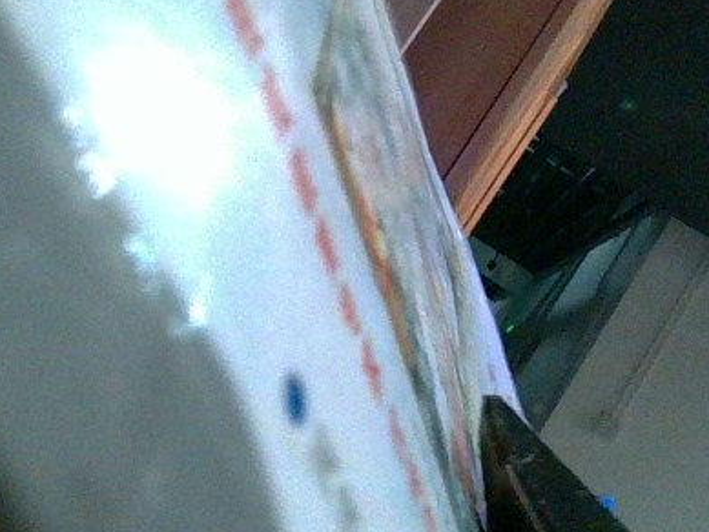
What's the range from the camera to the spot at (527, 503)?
about 7.4 centimetres

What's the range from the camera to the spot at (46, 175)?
about 4.9 centimetres

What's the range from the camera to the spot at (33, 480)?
about 4.7 centimetres

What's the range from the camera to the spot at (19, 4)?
about 4.8 centimetres

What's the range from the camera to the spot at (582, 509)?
about 7.3 centimetres

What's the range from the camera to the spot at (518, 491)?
about 7.6 centimetres

